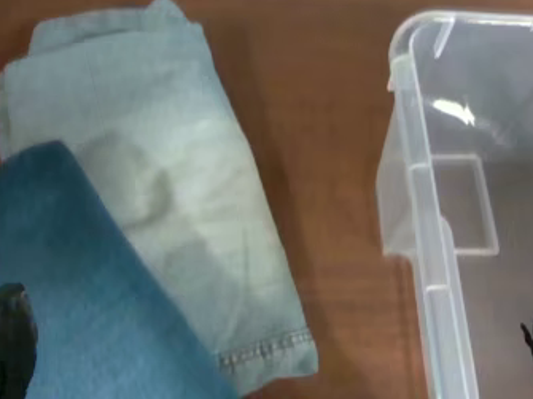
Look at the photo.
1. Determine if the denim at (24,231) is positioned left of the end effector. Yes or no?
Yes
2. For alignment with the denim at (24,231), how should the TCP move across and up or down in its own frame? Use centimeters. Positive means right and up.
[-12.0, -7.3]
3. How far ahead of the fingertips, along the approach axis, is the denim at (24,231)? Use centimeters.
11.8
